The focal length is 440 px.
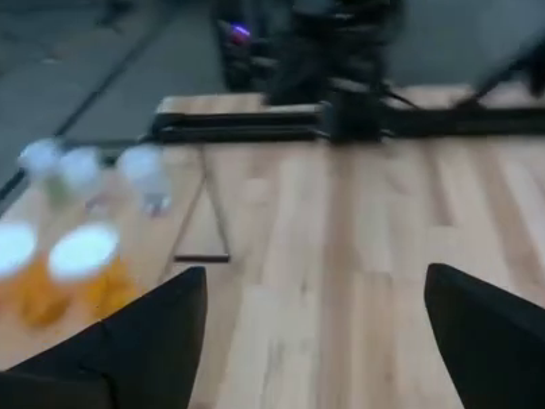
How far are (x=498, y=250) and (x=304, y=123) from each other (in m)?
0.396

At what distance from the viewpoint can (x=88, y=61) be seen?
319.9cm

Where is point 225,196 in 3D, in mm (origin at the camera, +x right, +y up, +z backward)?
(-73, 12, -685)

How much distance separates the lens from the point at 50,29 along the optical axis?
151.42 inches

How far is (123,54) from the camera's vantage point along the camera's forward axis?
321.2 cm

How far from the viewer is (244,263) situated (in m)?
0.571

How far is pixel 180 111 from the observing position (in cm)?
90.3

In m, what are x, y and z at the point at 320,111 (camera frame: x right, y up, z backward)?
(0.086, 0.166, -0.782)

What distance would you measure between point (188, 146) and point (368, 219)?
376 millimetres

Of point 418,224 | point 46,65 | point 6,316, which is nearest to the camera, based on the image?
point 6,316

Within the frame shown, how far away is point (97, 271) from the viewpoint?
11.49 inches

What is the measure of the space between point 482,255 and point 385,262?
4.70 inches

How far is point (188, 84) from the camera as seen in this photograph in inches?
105.56

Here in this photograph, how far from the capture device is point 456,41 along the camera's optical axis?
252.5 cm

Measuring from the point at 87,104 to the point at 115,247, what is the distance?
8.638 ft

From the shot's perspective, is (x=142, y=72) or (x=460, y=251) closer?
(x=460, y=251)

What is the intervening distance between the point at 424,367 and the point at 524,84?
609 millimetres

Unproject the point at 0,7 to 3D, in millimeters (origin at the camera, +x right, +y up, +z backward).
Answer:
(-2782, 2015, -4472)

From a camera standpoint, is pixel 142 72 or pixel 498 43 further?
pixel 142 72

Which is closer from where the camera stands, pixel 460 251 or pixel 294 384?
pixel 294 384

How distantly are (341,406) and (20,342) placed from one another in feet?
0.939

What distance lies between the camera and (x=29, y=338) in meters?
0.334

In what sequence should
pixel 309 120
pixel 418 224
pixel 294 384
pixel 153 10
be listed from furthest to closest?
pixel 153 10 > pixel 309 120 > pixel 418 224 > pixel 294 384
